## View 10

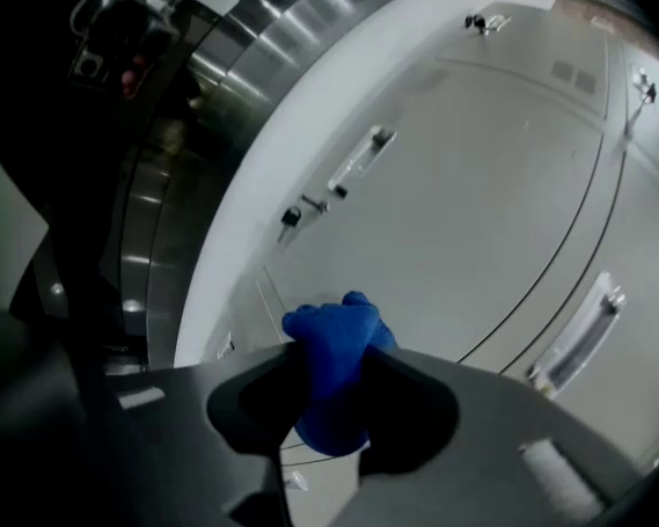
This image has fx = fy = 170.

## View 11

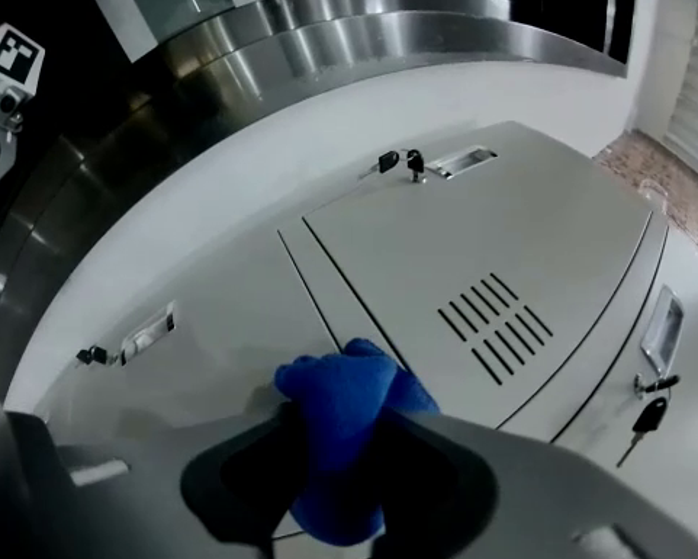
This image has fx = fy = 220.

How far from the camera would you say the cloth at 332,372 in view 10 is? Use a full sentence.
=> The camera is separated from the cloth at 332,372 in view 10 by 75 mm.
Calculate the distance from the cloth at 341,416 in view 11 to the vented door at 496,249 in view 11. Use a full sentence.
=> distance from the cloth at 341,416 in view 11 to the vented door at 496,249 in view 11 is roughly 175 mm
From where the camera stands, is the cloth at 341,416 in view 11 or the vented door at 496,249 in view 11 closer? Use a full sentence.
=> Between the vented door at 496,249 in view 11 and the cloth at 341,416 in view 11, the nearer to the camera turns out to be the cloth.
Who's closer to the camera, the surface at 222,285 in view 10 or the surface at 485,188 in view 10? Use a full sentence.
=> Out of the surface at 222,285 in view 10 and the surface at 485,188 in view 10, closest to the camera is the surface at 485,188 in view 10.
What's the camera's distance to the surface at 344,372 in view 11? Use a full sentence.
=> Measured from the camera, the surface at 344,372 in view 11 is 85 mm away.
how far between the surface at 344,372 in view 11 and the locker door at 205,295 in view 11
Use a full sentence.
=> A straight line from the surface at 344,372 in view 11 to the locker door at 205,295 in view 11 would be 196 mm long.
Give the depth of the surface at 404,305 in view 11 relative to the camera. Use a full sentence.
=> The z-distance from the camera to the surface at 404,305 in view 11 is 153 mm.
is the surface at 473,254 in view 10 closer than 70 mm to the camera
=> No
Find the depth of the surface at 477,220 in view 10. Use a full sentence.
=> Measured from the camera, the surface at 477,220 in view 10 is 116 mm away.
